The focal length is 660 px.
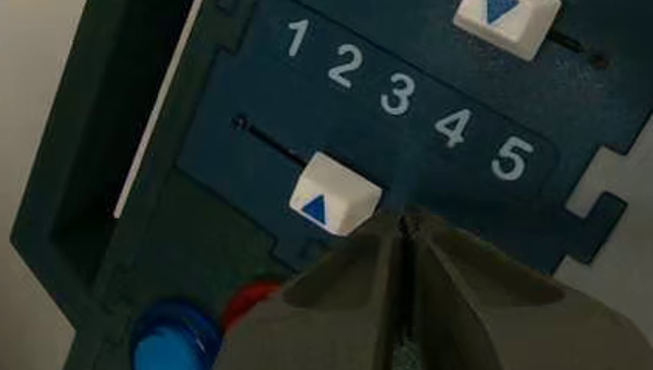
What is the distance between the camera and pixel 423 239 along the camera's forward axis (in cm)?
11.8

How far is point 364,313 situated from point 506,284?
2.2 centimetres

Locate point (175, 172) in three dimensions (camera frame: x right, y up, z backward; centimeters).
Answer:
(-4.2, 0.4, -18.6)

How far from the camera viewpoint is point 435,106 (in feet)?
0.49

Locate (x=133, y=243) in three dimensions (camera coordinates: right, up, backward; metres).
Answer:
(-0.056, -0.017, -0.197)

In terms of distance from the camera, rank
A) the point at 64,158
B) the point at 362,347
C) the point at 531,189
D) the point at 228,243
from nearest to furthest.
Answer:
the point at 362,347
the point at 531,189
the point at 228,243
the point at 64,158

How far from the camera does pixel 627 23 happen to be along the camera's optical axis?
5.04 inches

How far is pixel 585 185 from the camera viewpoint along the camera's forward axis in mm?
139

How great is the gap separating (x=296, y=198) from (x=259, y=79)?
3.5 cm

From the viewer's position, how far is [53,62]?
1.041 ft

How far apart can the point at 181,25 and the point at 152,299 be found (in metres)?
0.08

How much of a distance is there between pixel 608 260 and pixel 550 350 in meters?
0.07

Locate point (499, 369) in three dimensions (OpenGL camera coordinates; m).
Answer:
(0.019, -0.020, -0.075)

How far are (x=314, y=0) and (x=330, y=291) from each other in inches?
3.36

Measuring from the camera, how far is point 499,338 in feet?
0.26

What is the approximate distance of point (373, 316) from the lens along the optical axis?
0.09 m

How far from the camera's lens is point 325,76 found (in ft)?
0.52

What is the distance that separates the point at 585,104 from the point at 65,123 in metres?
0.15

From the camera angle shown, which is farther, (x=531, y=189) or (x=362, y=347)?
(x=531, y=189)

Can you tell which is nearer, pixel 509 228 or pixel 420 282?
pixel 420 282

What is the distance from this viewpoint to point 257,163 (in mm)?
173

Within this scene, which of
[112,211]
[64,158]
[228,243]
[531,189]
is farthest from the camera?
[112,211]

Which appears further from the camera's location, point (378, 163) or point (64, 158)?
point (64, 158)
